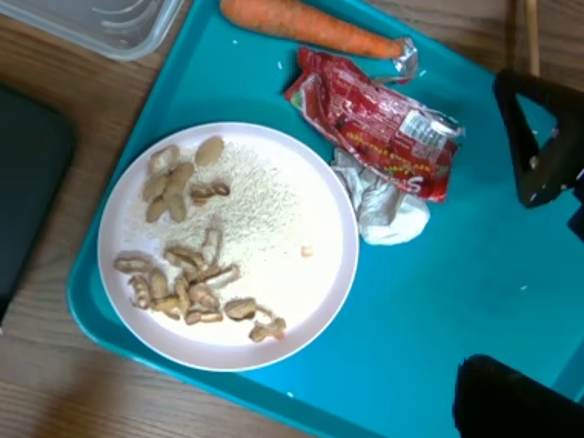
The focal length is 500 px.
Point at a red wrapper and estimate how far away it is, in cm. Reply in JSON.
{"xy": [391, 132], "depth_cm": 34.8}
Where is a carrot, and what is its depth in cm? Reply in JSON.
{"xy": [260, 9], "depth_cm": 31.9}
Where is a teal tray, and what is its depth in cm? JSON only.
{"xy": [497, 288], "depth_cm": 39.4}
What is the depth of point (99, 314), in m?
0.377
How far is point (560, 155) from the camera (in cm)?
25.0
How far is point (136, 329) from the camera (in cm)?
36.8
